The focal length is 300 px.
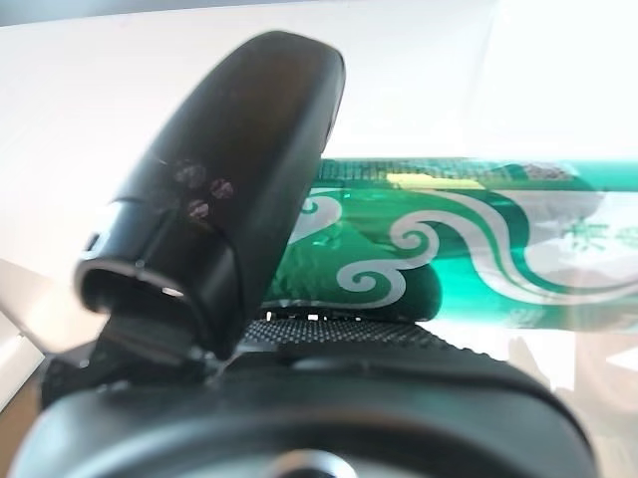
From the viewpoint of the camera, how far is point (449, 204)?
0.265 ft

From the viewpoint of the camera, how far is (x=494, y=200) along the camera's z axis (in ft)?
0.267

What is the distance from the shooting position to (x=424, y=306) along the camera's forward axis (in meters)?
0.085

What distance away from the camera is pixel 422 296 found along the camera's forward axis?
0.277 ft

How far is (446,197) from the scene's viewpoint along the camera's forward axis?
81mm

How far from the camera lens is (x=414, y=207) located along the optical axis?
0.081 meters

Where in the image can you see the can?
(469,254)

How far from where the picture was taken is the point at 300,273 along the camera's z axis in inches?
3.29
